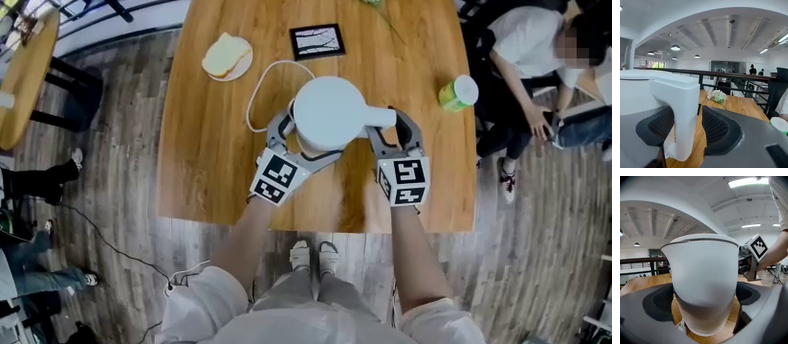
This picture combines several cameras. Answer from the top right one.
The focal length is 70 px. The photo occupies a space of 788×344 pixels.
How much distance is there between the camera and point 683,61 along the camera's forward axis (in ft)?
21.092

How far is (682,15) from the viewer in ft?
3.116

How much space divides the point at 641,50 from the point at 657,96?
20.423 feet

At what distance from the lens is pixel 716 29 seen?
10.852 feet

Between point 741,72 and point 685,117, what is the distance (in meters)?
6.757

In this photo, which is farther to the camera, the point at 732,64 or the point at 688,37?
the point at 732,64

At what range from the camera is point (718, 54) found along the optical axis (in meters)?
5.838

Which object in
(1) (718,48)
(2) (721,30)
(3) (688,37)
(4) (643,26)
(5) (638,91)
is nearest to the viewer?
(5) (638,91)

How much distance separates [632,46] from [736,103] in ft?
13.237

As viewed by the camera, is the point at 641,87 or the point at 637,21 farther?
the point at 637,21

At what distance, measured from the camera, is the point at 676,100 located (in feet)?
0.255

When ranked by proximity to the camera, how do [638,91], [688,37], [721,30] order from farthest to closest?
[688,37] → [721,30] → [638,91]

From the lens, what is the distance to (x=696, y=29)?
3300 mm

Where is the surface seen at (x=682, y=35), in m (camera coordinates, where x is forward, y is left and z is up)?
(3.647, 1.361, 3.428)

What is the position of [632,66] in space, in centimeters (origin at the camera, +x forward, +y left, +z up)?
(184.2, 329.0, 72.7)

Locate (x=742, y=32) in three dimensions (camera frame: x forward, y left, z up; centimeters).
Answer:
(325.8, -259.7, 299.6)

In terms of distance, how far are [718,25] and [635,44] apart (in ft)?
15.181

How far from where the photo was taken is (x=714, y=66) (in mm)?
6335

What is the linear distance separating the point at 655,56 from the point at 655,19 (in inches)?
163.17

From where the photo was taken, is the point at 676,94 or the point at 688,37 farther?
the point at 688,37

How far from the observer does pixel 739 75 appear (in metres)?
0.956

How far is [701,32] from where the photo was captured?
361.3 centimetres

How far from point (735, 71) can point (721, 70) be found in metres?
1.245
